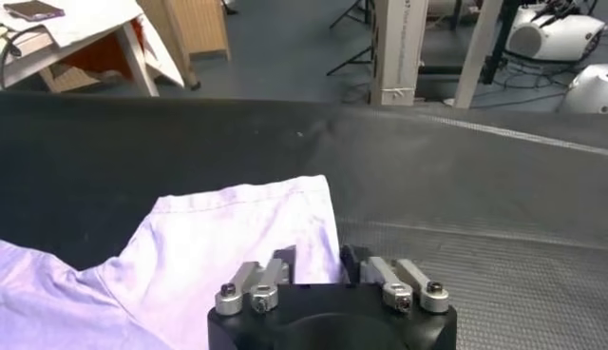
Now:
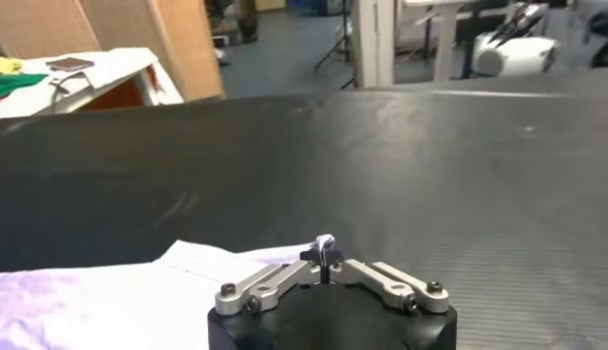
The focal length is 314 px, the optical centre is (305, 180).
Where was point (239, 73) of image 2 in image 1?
[247, 28]
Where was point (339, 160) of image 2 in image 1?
[354, 242]
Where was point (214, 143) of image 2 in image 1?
[177, 177]
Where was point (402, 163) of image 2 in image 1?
[451, 265]
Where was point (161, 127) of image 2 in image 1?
[114, 136]
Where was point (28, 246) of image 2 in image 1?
out of view
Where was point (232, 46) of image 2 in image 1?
out of view
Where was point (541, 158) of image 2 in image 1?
out of view
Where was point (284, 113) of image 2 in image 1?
[282, 132]
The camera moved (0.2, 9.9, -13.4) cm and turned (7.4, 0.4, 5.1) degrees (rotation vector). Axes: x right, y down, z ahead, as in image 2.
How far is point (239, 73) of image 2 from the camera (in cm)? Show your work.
Match in image 1: (247, 28)
Lens distortion: small
Without the rotation = (247, 28) rotated by (-7.4, -0.4, -5.1) degrees = (237, 81)
Shift in y = 81 - 73 = 8 px, too small to triangulate
Depth by eye ≈ 361.9 cm
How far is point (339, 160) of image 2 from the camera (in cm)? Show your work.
Match in image 1: (354, 242)
Lens distortion: small
Without the rotation = (354, 242) rotated by (-7.4, -0.4, -5.1) degrees = (361, 281)
Shift in y = 281 - 160 = 121 px
Pixels from centre = 281 - 180 = 101 px
Depth = (focal length × move down - pixels from centre × move ahead) / shift = (314 × 9.9 - 101 × (-13.4)) / 121 = (3108.6 - (-1353.4)) / 121 = 4462 / 121 = 36.9 cm
